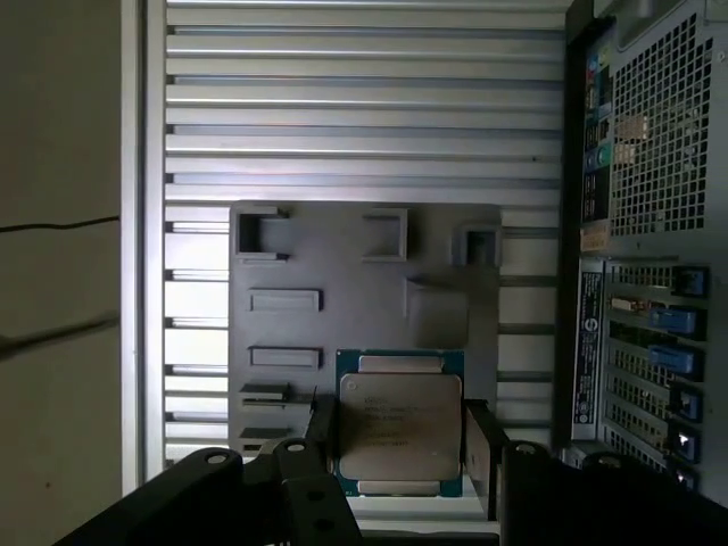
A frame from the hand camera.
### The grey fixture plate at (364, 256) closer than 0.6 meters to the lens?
yes

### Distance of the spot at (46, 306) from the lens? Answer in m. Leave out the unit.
1.174

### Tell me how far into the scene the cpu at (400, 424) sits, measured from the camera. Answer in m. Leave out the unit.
0.156

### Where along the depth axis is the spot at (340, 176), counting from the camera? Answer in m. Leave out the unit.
0.364

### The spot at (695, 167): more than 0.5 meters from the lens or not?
no

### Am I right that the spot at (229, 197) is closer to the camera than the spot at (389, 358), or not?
no

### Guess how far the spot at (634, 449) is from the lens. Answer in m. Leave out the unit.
0.303

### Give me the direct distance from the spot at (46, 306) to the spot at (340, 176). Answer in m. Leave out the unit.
1.165

